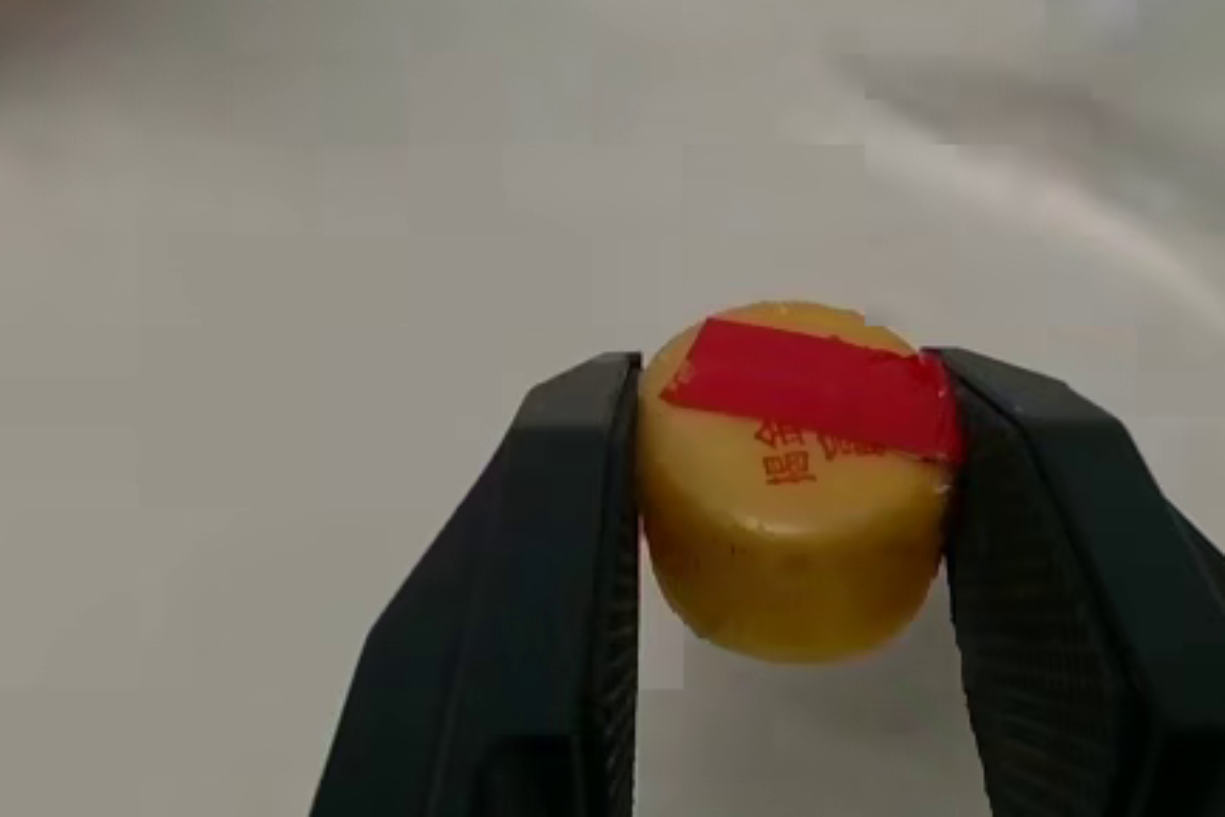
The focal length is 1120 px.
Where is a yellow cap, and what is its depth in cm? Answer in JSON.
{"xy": [792, 543], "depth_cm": 7.9}
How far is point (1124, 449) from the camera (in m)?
0.076
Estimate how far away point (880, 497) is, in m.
0.081
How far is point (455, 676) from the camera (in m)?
0.063
